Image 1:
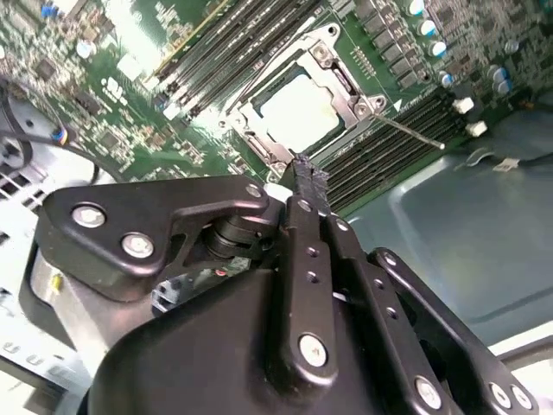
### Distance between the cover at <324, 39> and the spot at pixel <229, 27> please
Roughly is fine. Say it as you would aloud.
six centimetres

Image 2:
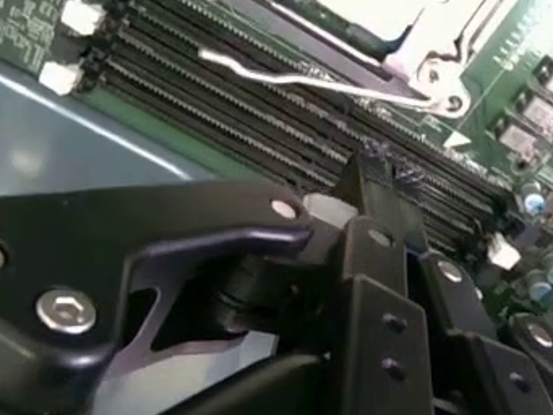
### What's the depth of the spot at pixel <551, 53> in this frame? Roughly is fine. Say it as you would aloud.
nineteen centimetres

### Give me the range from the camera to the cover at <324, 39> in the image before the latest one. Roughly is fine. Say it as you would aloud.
twenty-one centimetres

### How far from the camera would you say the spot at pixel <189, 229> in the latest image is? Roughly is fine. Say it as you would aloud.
ten centimetres

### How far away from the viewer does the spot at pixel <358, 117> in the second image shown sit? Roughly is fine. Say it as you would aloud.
twenty centimetres

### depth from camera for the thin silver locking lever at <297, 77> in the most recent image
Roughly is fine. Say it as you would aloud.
twenty centimetres

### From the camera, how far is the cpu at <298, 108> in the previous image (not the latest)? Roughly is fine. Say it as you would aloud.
twenty-three centimetres

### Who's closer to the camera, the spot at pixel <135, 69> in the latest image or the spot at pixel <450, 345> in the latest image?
the spot at pixel <450, 345> in the latest image

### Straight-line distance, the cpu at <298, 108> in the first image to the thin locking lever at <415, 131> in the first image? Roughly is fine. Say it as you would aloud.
eight centimetres

